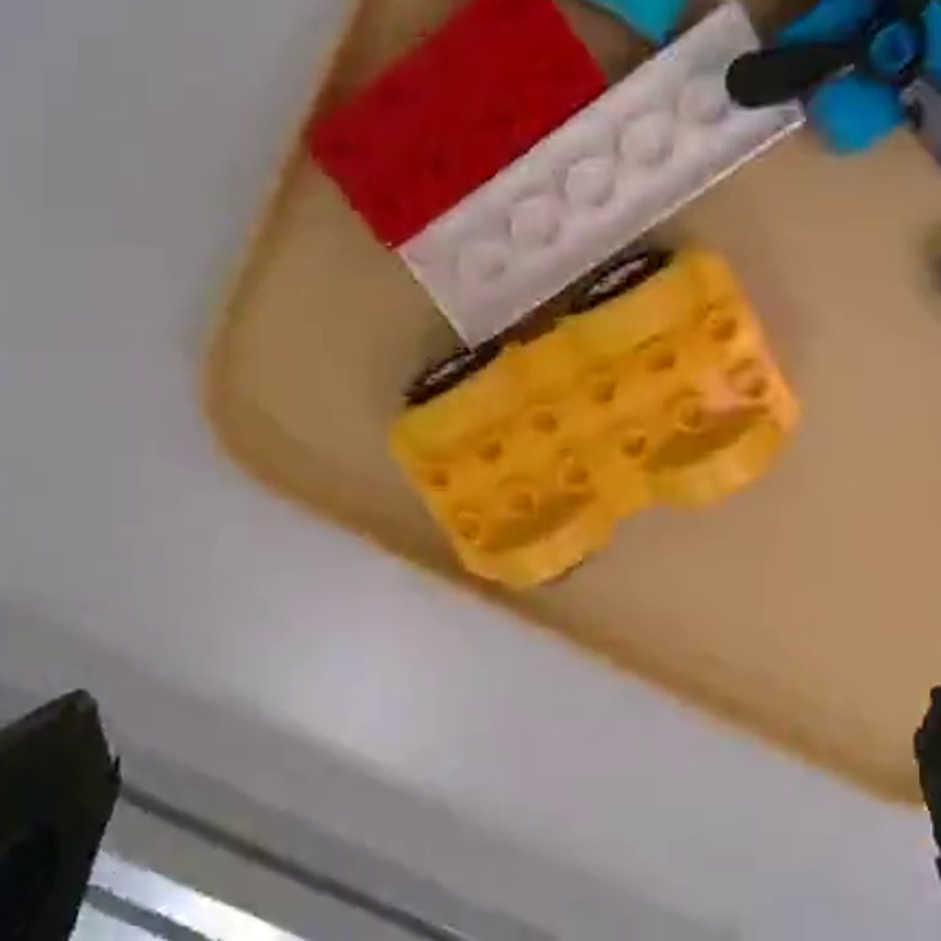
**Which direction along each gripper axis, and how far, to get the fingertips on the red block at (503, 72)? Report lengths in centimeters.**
0.3 centimeters to the left, 6.0 centimeters up, 14.4 centimeters forward.

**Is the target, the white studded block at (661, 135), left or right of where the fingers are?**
Right.

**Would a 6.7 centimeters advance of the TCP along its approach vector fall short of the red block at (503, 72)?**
Yes.

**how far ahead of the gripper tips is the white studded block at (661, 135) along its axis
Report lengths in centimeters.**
14.2 centimeters.

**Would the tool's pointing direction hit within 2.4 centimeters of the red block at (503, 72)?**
No.

